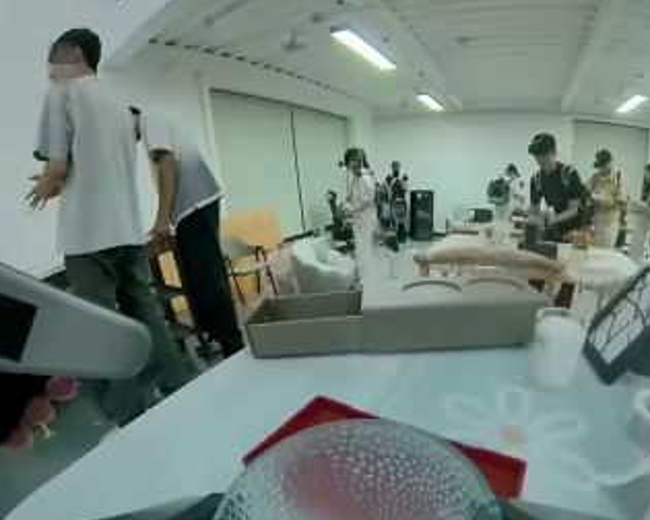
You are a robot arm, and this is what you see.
Prompt: the depth at the surface at (228, 112)? Answer in centimetres. Format: JSON
Response: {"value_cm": 394.4}

Prompt: As seen in the photo, which lies farther from the camera: the surface at (434, 254) or the surface at (535, 432)? Format: JSON
Response: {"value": "surface at (434, 254)"}

Prompt: The surface at (353, 407) is how far from the camera? Answer in centimetres. Format: JSON
Response: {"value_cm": 27.8}

Prompt: what depth is the surface at (345, 308) at
Answer in centimetres. Format: JSON
Response: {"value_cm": 47.4}

Prompt: depth of the surface at (585, 421)
Answer in centimetres. Format: JSON
Response: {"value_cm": 20.2}

Prompt: Say the depth of the surface at (294, 205). Answer in centimetres. Format: JSON
Response: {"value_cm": 500.4}

